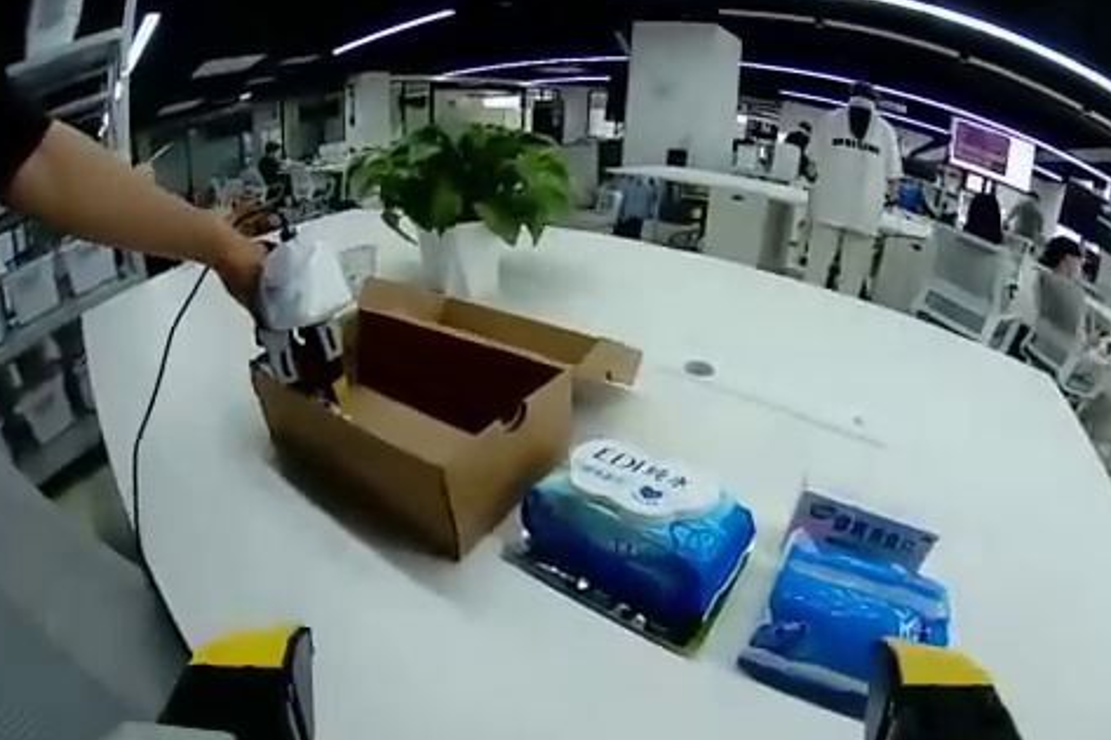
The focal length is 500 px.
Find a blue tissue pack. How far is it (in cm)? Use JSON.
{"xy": [640, 534], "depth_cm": 29.7}
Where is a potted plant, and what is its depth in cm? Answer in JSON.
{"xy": [477, 186], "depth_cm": 71.0}
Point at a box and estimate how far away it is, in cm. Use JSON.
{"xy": [456, 416], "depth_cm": 49.4}
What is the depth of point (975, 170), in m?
2.140
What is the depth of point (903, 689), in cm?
7.1
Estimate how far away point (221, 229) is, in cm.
32.1
